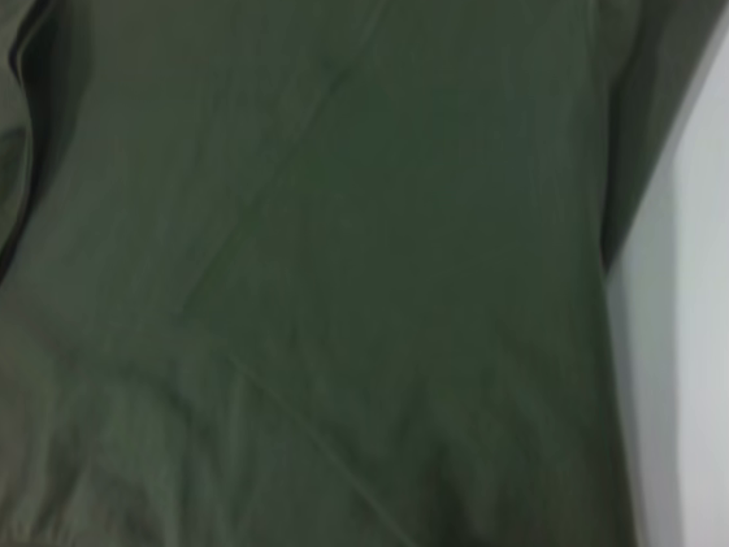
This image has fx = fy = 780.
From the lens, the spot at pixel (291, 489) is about 26.9 cm away.
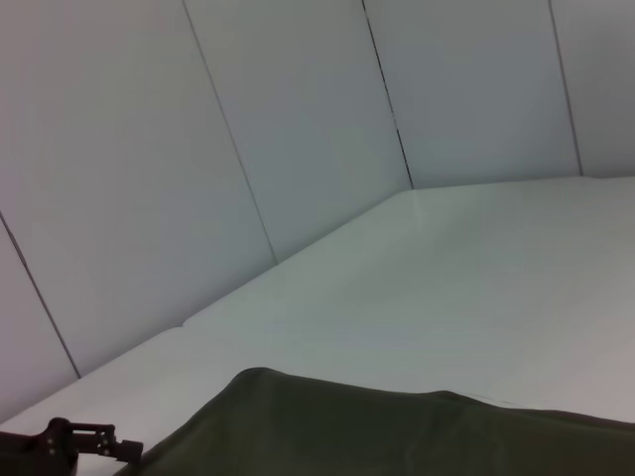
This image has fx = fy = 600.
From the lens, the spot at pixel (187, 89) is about 96.7 cm away.
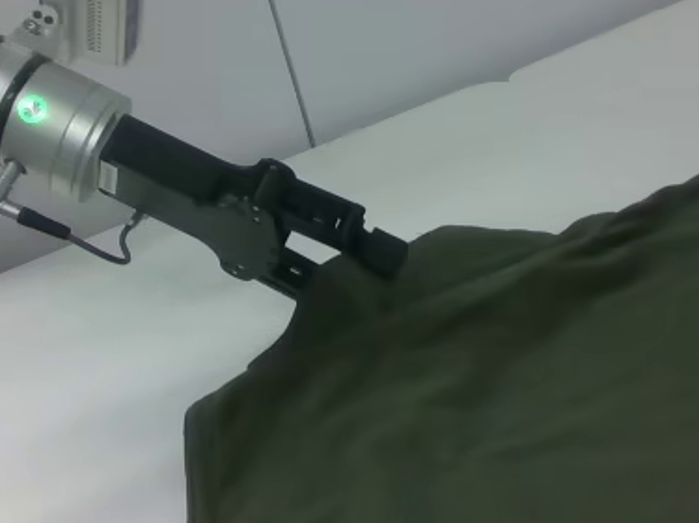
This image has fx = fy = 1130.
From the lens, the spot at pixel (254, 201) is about 51.0 cm away.
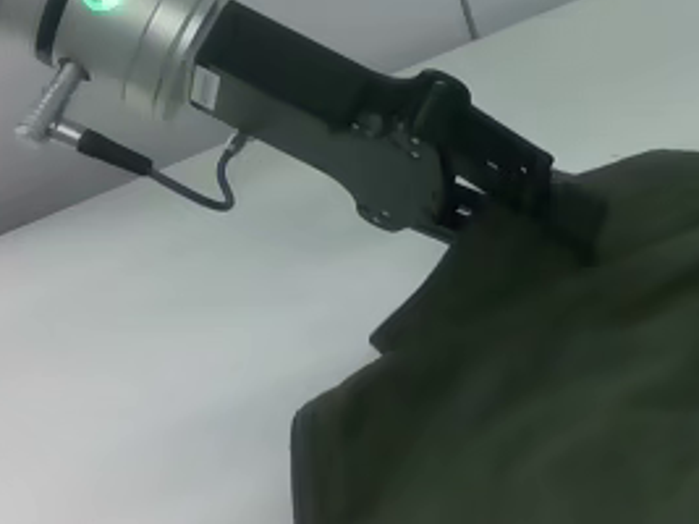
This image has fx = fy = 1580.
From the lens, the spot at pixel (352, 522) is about 48.1 cm away.
